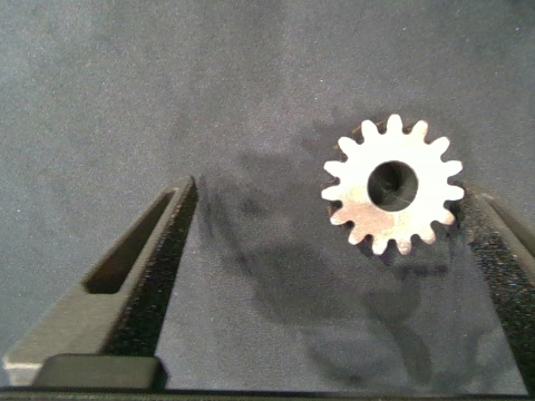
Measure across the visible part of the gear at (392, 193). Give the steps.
Actual size ~ 3.7 cm
Edges: (392, 115), (392, 238)
Size in the image = 238 - 115 = 123 px
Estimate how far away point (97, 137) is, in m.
0.133
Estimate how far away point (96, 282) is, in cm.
8.1
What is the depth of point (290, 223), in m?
0.135
